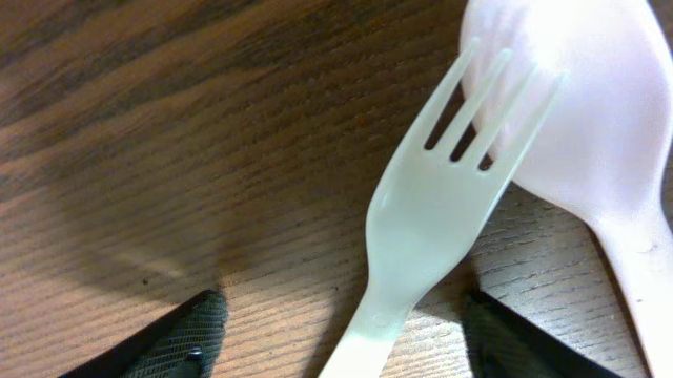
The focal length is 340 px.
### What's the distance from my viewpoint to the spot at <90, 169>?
That's 8.5 cm.

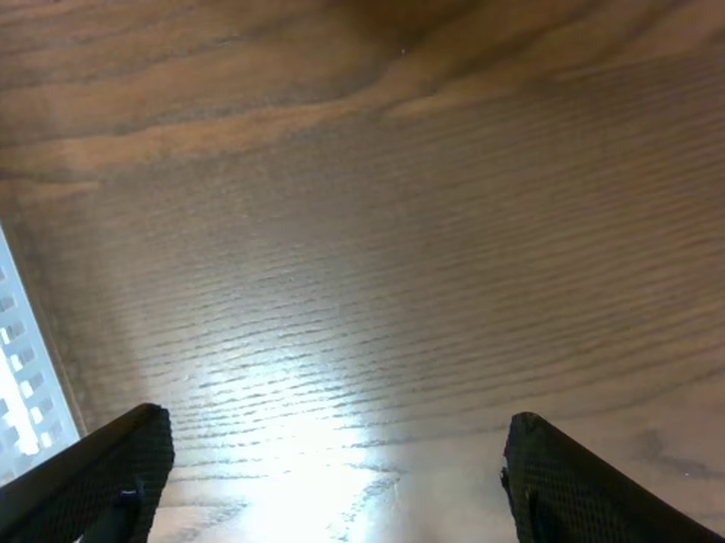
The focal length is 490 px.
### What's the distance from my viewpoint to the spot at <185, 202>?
That's 22.9 cm.

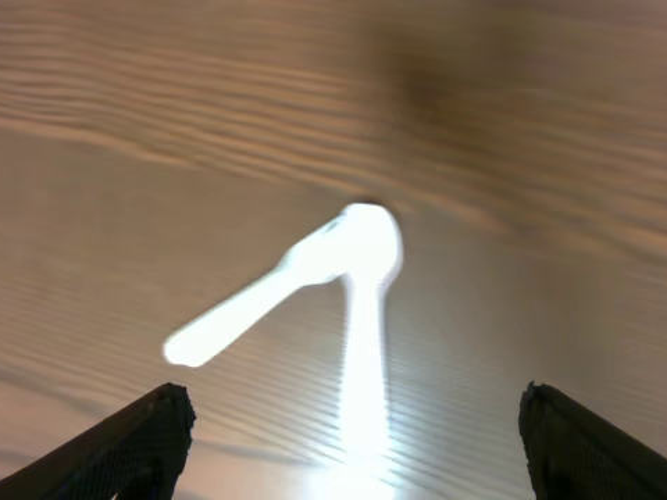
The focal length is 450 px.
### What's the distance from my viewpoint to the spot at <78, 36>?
That's 34.2 cm.

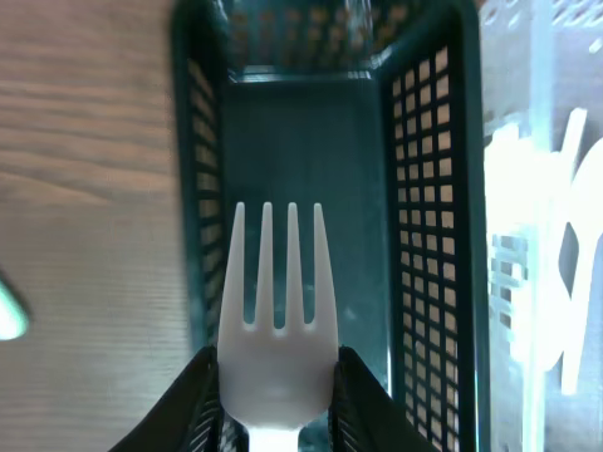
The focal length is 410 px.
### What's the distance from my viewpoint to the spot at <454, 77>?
That's 18.0 cm.

